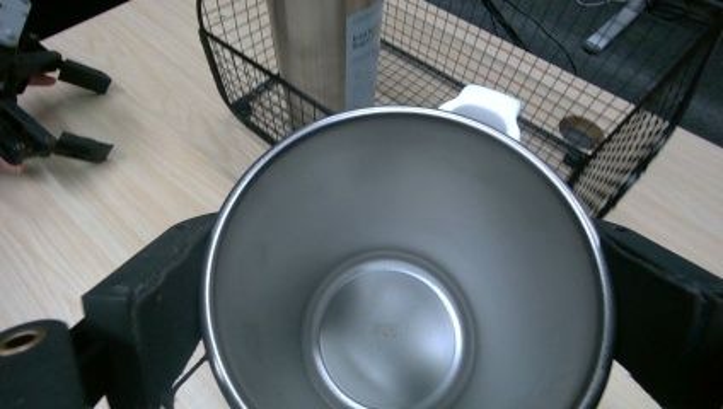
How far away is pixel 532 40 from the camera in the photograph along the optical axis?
5.082ft

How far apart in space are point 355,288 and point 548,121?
38.5cm

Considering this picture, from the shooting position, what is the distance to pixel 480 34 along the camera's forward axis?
487mm

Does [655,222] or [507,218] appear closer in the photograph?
[507,218]

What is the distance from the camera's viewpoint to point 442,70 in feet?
1.450

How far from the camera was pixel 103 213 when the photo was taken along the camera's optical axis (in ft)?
1.071

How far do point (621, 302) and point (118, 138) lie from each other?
42.8 cm

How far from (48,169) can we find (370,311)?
1.271 ft

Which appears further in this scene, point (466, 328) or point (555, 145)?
point (555, 145)

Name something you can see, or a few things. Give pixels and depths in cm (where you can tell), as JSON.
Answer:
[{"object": "white handle", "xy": [483, 106]}, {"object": "tall steel tumbler", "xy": [329, 51], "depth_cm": 26.9}, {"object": "small dark disc", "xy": [584, 130], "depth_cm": 41.0}, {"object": "stainless steel cup", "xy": [401, 282], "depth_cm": 11.0}, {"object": "black wire basket", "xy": [248, 77]}]

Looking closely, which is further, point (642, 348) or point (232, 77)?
point (232, 77)

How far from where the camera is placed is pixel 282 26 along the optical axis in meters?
0.261

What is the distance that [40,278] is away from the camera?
295 mm

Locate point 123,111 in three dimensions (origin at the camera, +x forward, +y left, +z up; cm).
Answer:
(38.8, 25.0, 9.8)

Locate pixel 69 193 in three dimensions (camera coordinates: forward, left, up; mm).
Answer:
(335, 266, 10)

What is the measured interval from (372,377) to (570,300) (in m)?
0.053

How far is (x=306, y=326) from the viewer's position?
10.1 cm

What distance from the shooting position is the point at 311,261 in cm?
10.1
